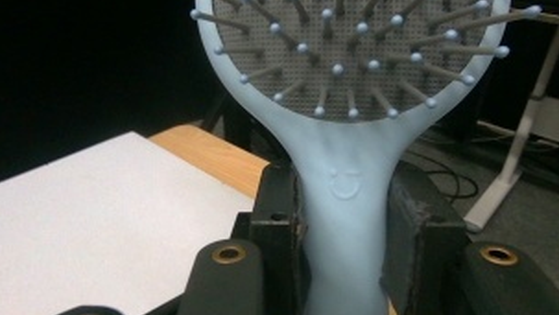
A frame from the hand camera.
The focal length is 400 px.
Question: Roughly how far is the spot at pixel (133, 76) from the spot at pixel (371, 85) in the actual scene? Report lengths in cm. Reply in plain English.
Answer: Straight-line distance, the spot at pixel (133, 76) to the spot at pixel (371, 85): 126.2 centimeters.

Question: What's the depth to the spot at pixel (133, 76)? Report lengths in cm. Use a full sentence.
Answer: The depth of the spot at pixel (133, 76) is 123.7 centimeters.

Question: If I'm looking through this camera, how far away is the spot at pixel (371, 85)? Report lengths in cm. Use a full sentence.
Answer: Along the camera's viewing axis, the spot at pixel (371, 85) is 8.2 centimeters out.

